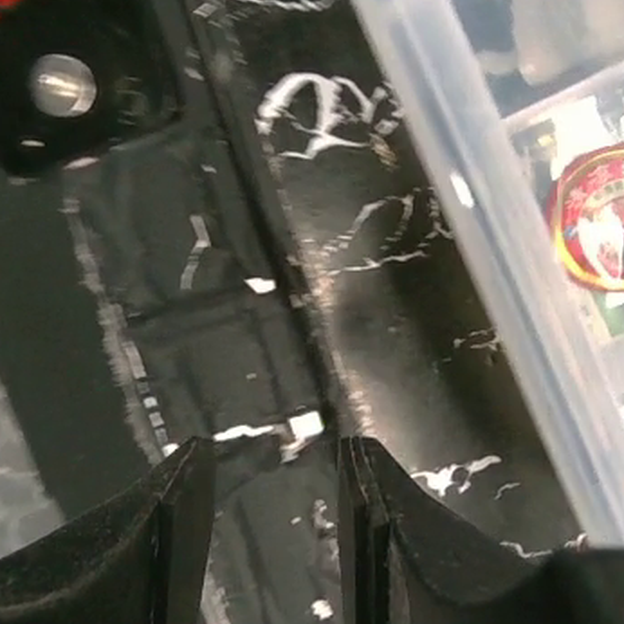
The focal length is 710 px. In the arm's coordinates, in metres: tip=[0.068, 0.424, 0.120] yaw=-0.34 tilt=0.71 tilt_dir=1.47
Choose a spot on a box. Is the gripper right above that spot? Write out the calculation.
Box: at (583, 74)
Where the gripper would land: (340, 359)
Offset right in the picture ≈ 0.074 m
Offset up in the picture ≈ 0.094 m
Picture right, in the arm's axes = (cos(yaw), sin(yaw)) = (cos(-0.34), sin(-0.34)) = (0.943, -0.333)
Picture up, in the arm's axes = (-sin(yaw), cos(yaw)) = (0.333, 0.943)
Move = offset right × picture right + offset up × picture up = 0.074 × (0.943, -0.333) + 0.094 × (0.333, 0.943) = (0.101, 0.064) m
Target = tip + move = (0.068, 0.424) + (0.101, 0.064) = (0.169, 0.488) m
Length of the move = √(0.101² + 0.064²) = 0.120 m
Lined up (within 0.02 m)? 0.120 ≥ 0.02, so no
